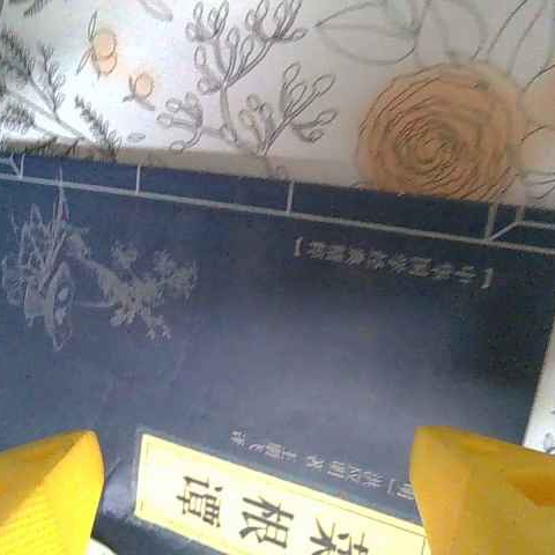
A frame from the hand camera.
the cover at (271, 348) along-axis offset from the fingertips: 1.5 in
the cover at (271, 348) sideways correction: 0.2 in to the right
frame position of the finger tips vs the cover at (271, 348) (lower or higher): lower
